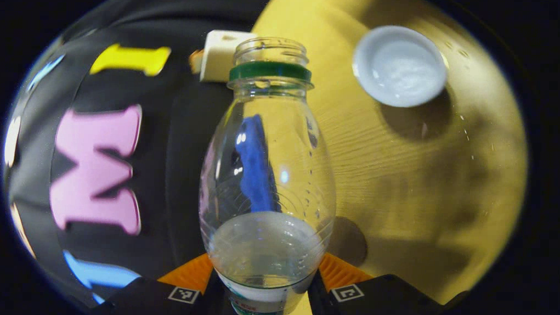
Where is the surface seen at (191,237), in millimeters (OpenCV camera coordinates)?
(-205, 214, 336)

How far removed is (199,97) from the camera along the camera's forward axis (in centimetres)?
46.5

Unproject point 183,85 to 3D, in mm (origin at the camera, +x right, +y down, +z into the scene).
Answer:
(-293, -265, 448)

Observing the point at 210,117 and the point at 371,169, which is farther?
the point at 210,117

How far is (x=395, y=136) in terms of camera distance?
0.483 feet

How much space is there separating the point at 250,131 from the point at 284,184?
25 millimetres

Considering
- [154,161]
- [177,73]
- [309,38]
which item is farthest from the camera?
[177,73]

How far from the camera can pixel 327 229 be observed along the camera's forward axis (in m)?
0.075

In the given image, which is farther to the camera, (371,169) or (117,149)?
(117,149)

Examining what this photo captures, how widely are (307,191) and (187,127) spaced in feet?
1.472

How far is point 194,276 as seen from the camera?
0.220 feet

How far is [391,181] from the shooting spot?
5.87 inches

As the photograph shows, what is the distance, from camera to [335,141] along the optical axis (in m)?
0.226

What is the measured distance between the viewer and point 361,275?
2.79 inches

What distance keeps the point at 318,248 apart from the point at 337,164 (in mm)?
164

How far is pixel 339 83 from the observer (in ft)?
0.683

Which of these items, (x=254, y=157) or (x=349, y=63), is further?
(x=349, y=63)

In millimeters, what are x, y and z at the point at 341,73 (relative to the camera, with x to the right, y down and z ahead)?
(85, -127, 201)

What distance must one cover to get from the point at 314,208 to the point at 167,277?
0.090m

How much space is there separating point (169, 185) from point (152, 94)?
31.1 cm

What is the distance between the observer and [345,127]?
0.688 feet

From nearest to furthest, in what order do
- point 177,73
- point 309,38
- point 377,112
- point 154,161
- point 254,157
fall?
point 254,157
point 377,112
point 309,38
point 154,161
point 177,73

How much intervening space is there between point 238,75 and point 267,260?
91 millimetres
